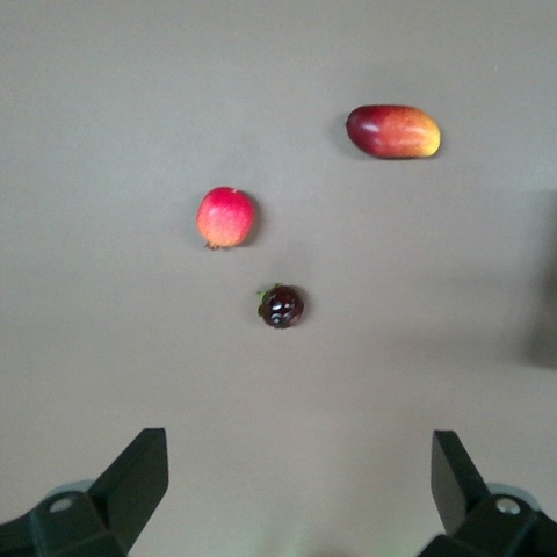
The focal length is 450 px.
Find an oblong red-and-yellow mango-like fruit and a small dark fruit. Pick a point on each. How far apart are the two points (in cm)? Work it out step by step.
Oblong red-and-yellow mango-like fruit: at (386, 130), depth: about 56.1 cm
Small dark fruit: at (281, 302), depth: about 61.4 cm
Difference in the image plane: about 25.6 cm
Depth difference = 61.4 - 56.1 = 5.3 cm
Straight-line distance = sqrt(difference in the image plane^2 + depth difference^2) = sqrt(25.6^2 + 5.3^2) = 26.1 cm
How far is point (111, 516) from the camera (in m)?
0.114
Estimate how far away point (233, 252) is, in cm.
65.4
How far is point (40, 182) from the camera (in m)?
0.658
